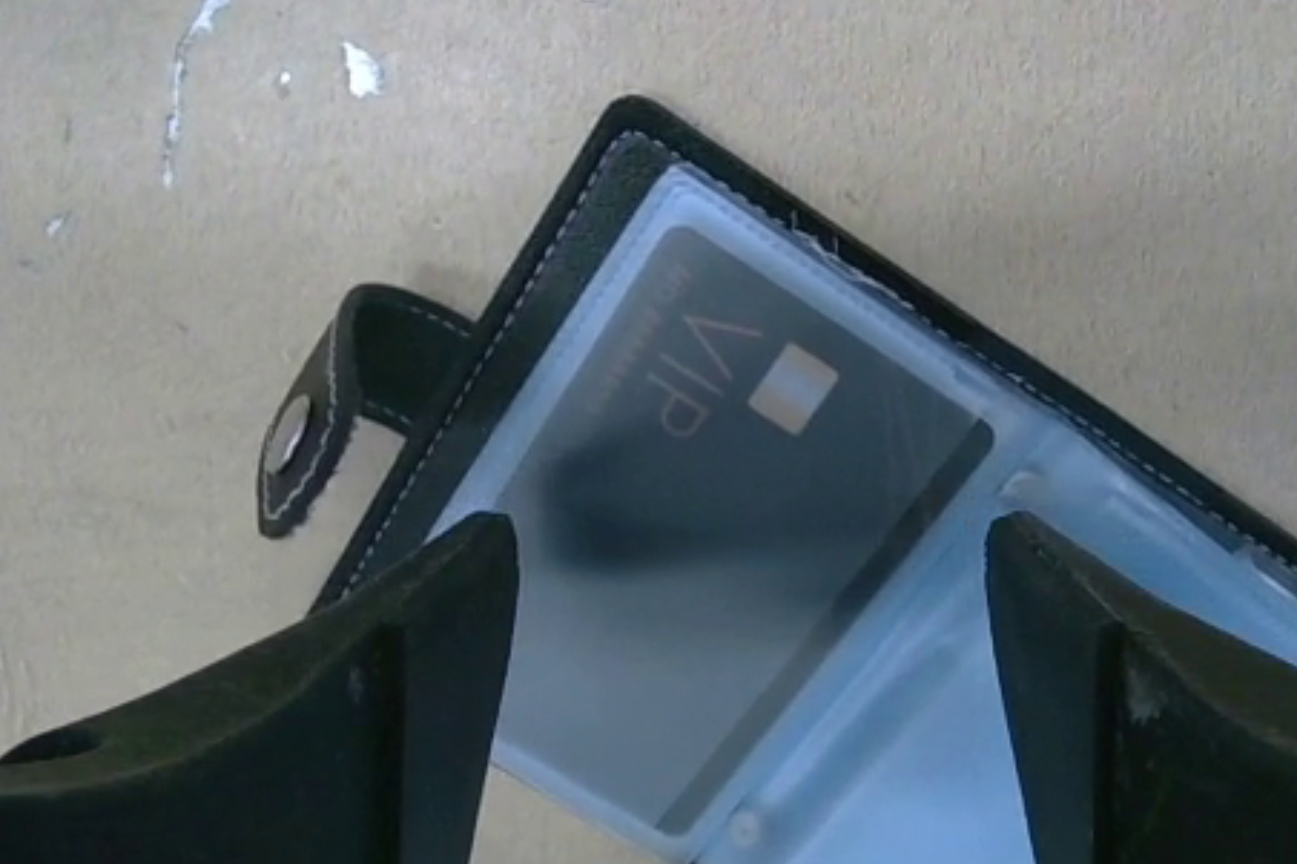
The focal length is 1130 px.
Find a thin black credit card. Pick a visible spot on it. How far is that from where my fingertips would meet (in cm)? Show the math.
Where the fingertips would meet: pixel (750, 540), depth ~ 15.0 cm
Thin black credit card: pixel (736, 463), depth ~ 16.0 cm
Ahead = object depth - fingertip depth = 16.0 - 15.0 = 1.0 cm
Right of the fingertips ~ -0.2 cm
Down from the fingertips ~ -1.0 cm
Total distance = sqrt(ahead**2 + right**2 + down**2) = sqrt(1.0**2 + (-0.2)**2 + (-1.0)**2) = 1.4 cm
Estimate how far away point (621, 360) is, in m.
0.156
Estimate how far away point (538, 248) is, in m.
0.155
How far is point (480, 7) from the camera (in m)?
0.150
